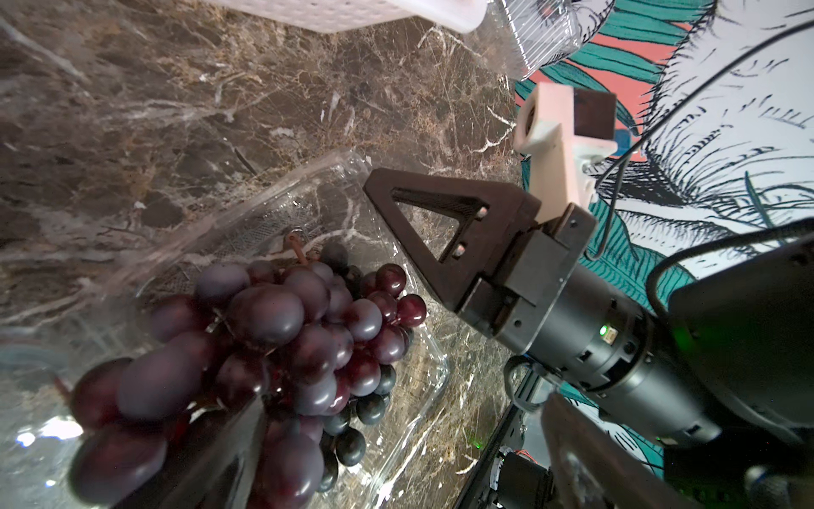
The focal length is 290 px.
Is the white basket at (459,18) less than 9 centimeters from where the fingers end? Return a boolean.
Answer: False
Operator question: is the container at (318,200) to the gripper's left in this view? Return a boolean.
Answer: True
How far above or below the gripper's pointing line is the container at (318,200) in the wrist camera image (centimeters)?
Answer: Up: 2.4 centimeters
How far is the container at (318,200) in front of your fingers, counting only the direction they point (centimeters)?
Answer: 13.3 centimeters
